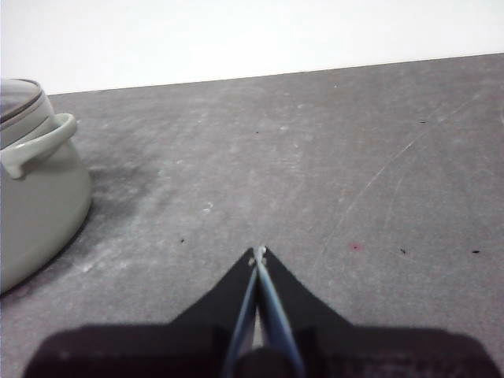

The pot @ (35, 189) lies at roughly 12 inches from the camera.
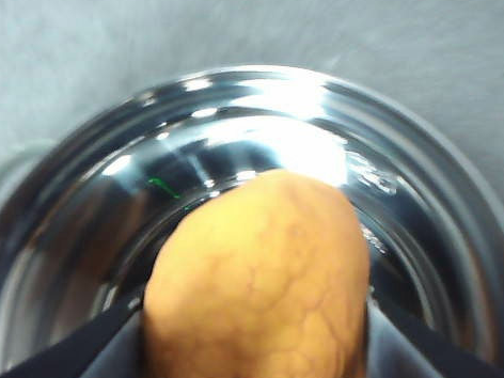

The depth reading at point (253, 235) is 4 inches.
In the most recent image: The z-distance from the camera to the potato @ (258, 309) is 4 inches.
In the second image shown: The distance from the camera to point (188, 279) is 4 inches.
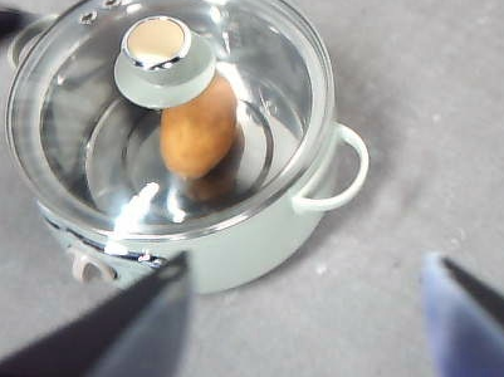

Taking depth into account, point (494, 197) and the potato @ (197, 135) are 11 inches apart.
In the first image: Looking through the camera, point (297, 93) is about 25 inches away.
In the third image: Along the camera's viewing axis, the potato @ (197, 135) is 18 inches out.
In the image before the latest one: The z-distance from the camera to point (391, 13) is 16 inches.
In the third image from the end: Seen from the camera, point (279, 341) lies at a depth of 3 inches.
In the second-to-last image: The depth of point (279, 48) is 16 inches.
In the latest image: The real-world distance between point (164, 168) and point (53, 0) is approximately 11 inches.
